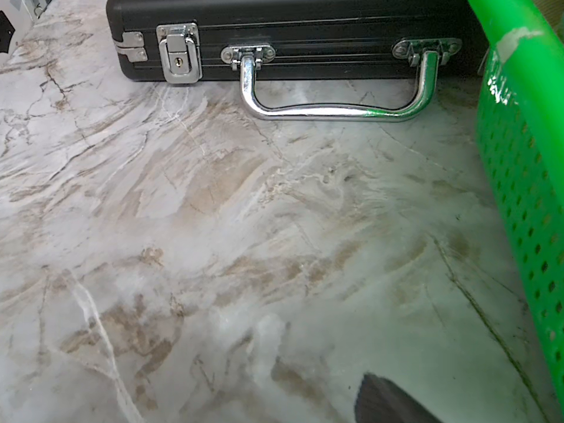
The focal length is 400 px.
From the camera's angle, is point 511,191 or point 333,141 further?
point 333,141

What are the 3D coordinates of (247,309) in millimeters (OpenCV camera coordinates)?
(-18, 42, 193)

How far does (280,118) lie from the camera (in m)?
0.26

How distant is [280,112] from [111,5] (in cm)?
13.1

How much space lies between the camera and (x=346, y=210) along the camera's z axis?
228 millimetres

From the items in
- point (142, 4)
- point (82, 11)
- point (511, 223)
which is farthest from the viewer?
point (82, 11)

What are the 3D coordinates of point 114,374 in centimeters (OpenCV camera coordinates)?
(-7.4, 6.9, 17.0)

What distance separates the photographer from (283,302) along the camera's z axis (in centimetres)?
19.7

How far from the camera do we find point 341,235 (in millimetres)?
219

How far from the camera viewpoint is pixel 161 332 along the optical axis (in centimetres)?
18.3

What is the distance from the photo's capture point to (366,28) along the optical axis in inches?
9.89

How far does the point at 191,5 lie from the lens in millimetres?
236

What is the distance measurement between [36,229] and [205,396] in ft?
0.43

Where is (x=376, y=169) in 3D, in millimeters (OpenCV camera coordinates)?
(49, -23, 245)

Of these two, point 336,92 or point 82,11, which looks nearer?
point 336,92

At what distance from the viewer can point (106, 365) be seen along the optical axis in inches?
6.79

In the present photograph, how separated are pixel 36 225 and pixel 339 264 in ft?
0.56

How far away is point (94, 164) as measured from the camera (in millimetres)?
239

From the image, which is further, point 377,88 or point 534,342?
point 377,88

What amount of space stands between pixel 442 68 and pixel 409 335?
16.2 cm

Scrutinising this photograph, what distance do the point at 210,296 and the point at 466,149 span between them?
0.532 ft

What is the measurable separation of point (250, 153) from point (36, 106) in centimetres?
17.7

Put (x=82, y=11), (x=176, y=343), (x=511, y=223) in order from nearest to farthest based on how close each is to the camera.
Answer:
(x=176, y=343) < (x=511, y=223) < (x=82, y=11)
